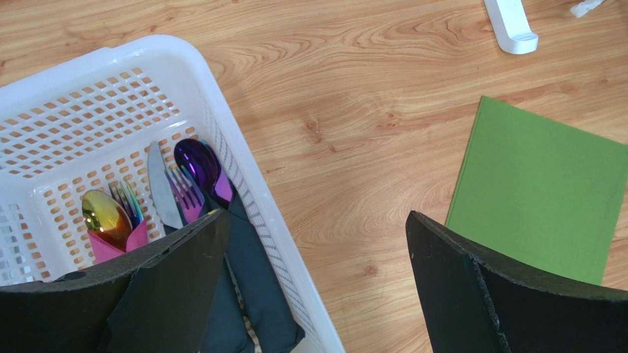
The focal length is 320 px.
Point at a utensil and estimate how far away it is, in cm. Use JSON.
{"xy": [108, 222], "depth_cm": 30.9}
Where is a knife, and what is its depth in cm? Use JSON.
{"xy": [164, 201], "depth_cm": 33.3}
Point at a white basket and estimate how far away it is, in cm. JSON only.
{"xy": [129, 96], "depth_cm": 28.3}
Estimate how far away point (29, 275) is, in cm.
29.9
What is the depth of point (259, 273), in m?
0.32
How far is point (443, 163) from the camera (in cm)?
37.0
